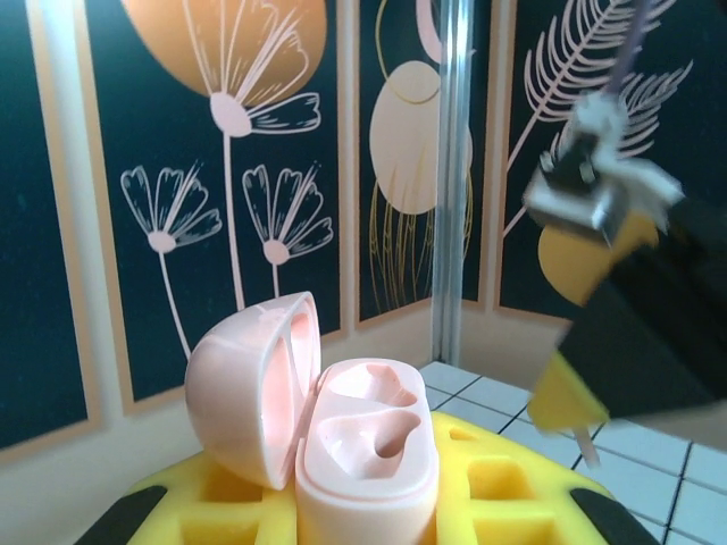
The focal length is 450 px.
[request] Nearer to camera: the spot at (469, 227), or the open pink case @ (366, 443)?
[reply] The open pink case @ (366, 443) is nearer the lens.
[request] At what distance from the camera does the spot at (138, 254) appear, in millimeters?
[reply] Around 447 mm.
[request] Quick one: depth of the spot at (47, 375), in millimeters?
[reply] I'd estimate 402 mm.
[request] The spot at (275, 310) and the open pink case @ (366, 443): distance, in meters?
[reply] Best guess: 0.028 m.
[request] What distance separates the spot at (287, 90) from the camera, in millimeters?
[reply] About 554 mm from the camera.
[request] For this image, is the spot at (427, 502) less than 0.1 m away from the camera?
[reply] yes
